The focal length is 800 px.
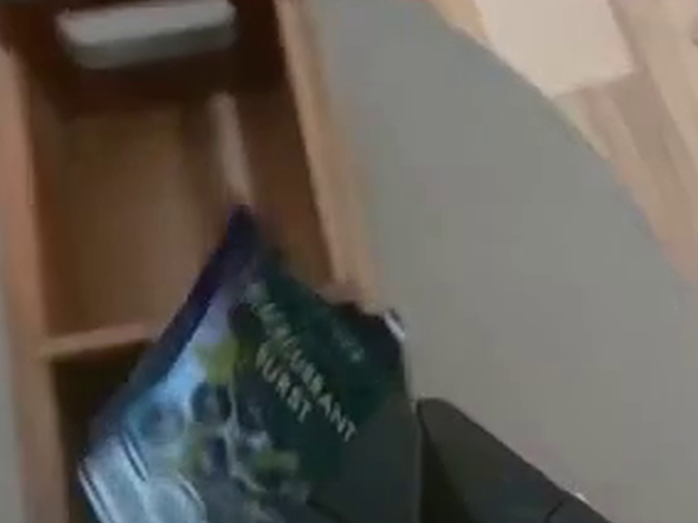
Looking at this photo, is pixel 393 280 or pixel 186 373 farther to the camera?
pixel 393 280

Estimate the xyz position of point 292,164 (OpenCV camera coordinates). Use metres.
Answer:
(-0.016, -0.027, 0.224)

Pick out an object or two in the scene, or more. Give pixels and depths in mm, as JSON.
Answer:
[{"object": "dark blue packet", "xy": [223, 430], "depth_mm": 137}]

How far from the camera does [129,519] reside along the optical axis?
13.5cm

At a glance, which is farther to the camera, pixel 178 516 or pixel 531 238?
pixel 531 238

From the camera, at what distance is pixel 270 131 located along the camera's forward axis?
0.745 feet

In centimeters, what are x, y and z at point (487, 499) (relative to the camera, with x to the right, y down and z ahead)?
(1.3, 2.2, 7.4)

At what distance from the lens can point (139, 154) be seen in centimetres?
21.9

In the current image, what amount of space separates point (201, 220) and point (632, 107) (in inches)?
5.34

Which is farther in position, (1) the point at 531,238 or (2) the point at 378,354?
(1) the point at 531,238

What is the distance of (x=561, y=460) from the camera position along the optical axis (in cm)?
21.3

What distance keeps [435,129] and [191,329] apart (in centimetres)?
12.4

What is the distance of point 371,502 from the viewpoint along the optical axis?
0.238 ft

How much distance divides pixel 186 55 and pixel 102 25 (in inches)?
0.86

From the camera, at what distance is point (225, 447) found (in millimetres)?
137

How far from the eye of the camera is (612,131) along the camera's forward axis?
0.805 ft

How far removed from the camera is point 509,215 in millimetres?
234

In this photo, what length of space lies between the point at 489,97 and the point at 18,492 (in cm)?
17.4
